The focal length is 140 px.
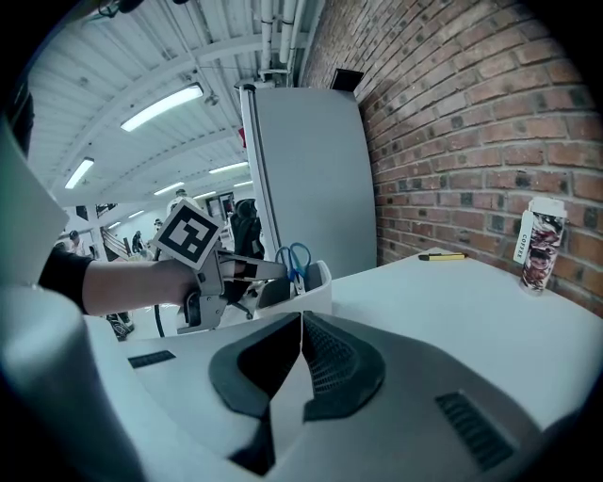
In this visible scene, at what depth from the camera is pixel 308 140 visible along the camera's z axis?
51.9cm

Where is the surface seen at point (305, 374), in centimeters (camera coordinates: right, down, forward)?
(0.4, 16.8, 14.1)

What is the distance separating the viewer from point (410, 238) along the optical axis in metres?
0.53

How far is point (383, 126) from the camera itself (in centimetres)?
48.9

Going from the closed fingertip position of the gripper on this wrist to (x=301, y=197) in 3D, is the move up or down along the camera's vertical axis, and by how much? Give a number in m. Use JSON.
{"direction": "up", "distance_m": 0.233}

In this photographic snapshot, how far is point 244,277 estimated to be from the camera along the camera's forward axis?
197 millimetres

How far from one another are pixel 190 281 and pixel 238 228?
3.807 ft

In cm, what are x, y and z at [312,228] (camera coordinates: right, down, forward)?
(4.1, -5.6, 60.3)

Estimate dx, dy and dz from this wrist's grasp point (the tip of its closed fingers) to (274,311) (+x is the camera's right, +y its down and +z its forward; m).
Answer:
(-0.033, 0.046, 0.082)

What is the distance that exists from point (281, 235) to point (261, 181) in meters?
0.23

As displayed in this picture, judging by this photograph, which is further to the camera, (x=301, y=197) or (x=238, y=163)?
(x=238, y=163)

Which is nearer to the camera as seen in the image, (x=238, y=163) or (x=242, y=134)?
(x=242, y=134)

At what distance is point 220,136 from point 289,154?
120.60 inches

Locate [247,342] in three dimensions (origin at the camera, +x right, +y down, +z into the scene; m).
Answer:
(-0.029, 0.053, 0.063)

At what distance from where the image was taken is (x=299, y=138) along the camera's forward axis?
51.1 centimetres

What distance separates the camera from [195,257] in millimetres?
137

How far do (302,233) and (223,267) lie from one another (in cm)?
44.1

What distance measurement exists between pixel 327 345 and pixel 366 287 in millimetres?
262

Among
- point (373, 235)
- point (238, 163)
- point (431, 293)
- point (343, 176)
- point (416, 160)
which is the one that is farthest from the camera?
point (238, 163)

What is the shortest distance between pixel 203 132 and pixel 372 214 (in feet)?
11.38

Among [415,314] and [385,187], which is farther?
[385,187]

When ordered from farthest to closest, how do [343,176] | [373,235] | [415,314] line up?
[373,235] > [343,176] > [415,314]

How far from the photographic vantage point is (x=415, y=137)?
14.47 inches

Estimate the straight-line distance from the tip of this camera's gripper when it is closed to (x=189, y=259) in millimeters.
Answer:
125

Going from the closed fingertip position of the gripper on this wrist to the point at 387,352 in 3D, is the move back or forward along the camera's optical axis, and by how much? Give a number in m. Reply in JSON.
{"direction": "back", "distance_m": 0.056}

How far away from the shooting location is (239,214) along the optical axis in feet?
3.71

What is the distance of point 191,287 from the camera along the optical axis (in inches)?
5.94
